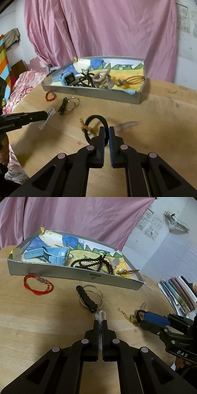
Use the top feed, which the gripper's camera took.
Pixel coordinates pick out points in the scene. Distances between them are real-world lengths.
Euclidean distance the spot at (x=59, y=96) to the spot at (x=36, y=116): 127 millimeters
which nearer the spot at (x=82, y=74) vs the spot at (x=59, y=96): the spot at (x=59, y=96)
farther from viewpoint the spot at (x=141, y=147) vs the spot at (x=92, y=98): the spot at (x=92, y=98)
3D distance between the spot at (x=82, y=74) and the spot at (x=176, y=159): 383 millimeters
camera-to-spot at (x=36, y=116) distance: 156 millimeters
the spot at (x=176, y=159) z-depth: 86 millimeters
